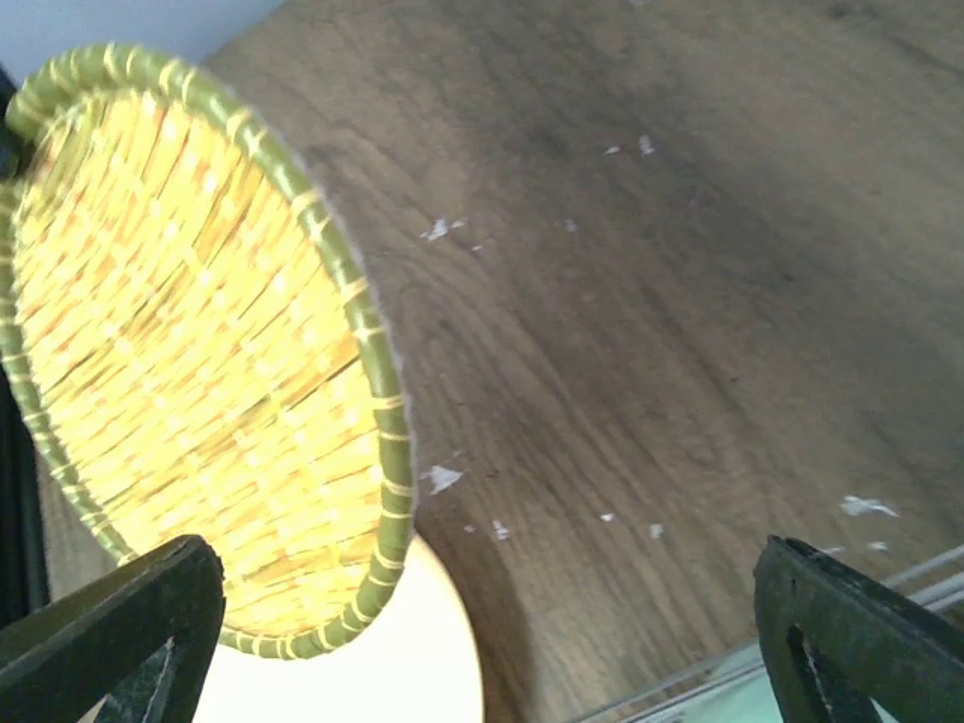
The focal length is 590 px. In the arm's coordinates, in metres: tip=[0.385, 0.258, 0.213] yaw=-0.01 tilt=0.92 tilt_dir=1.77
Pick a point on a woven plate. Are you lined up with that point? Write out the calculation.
Woven plate: pixel (183, 378)
Where the gripper would land, going straight down: (600, 622)
Gap right in the picture ≈ -0.104 m
Gap up in the picture ≈ 0.061 m
Picture right, in the arm's axes = (cos(yaw), sin(yaw)) = (cos(-0.01), sin(-0.01)) = (1.000, -0.010)
Picture up, in the arm's axes = (-sin(yaw), cos(yaw)) = (0.010, 1.000)
Move = gap right × picture right + gap up × picture up = -0.104 × (1.000, -0.010) + 0.061 × (0.010, 1.000) = (-0.103, 0.062) m
Target = tip + move = (0.385, 0.258) + (-0.103, 0.062) = (0.282, 0.320) m
Distance to move = √((-0.103)² + 0.062²) = 0.120 m
Lined up (within 0.02 m)? 0.120 ≥ 0.02, so no
